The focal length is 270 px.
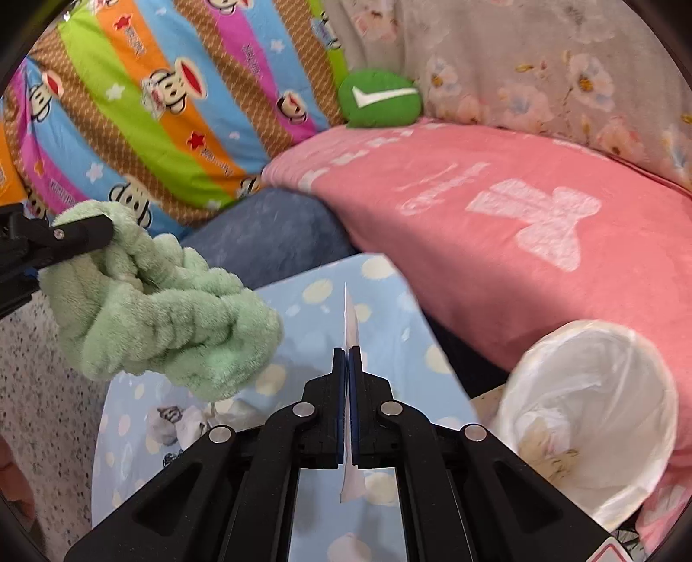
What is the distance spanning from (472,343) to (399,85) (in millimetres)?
1057

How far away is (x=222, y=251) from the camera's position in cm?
67.3

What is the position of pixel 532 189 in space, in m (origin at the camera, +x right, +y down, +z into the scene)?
(0.364, -0.199, 0.409)

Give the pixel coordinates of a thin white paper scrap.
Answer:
[349,320]

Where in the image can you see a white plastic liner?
[593,415]

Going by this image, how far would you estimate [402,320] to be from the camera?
348mm

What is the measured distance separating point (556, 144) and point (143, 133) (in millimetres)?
1284

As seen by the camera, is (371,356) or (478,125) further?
(478,125)

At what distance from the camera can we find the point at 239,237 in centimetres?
70.4

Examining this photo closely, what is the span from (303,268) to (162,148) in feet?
2.038

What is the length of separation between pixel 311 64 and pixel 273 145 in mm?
394

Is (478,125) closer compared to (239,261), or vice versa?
(239,261)

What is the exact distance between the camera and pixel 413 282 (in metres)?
0.532

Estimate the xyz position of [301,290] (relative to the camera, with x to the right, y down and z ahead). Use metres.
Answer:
(-0.078, -0.001, 0.445)

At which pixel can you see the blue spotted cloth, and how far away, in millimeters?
(389, 311), 365 millimeters

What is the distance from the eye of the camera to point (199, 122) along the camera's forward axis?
65.7cm

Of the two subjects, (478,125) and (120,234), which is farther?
(478,125)

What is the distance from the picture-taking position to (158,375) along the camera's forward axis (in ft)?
1.271

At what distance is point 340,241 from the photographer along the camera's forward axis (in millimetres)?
778

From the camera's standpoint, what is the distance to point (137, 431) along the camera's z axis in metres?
0.304
